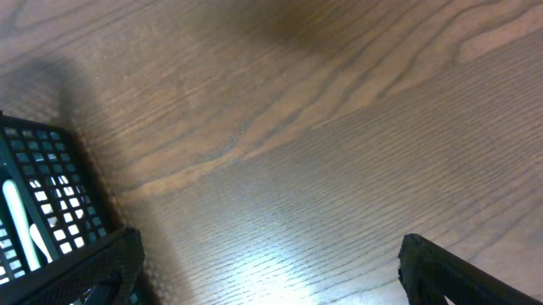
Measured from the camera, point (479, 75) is 250 millimetres away.
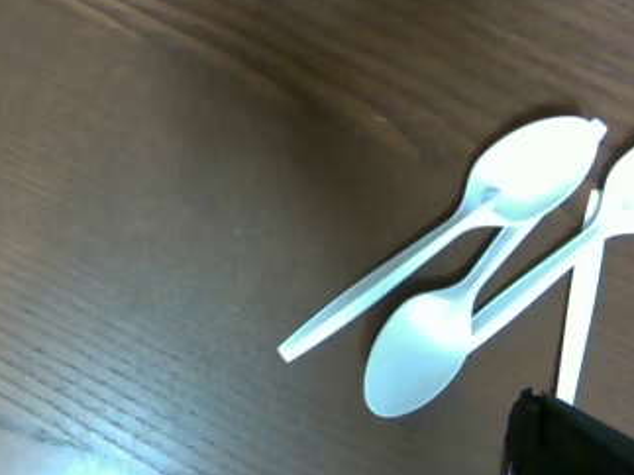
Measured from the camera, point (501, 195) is 308 millimetres away.
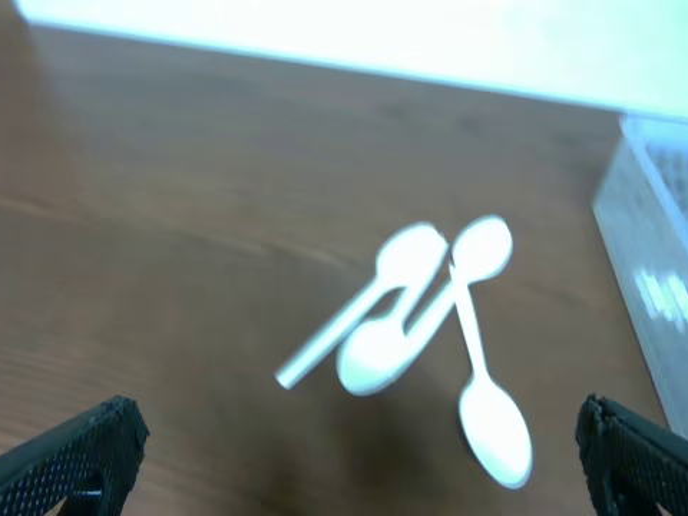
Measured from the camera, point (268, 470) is 252 millimetres away.
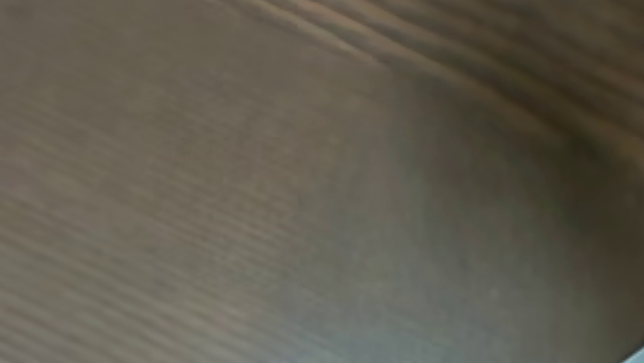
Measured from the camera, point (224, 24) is 323 millimetres away.
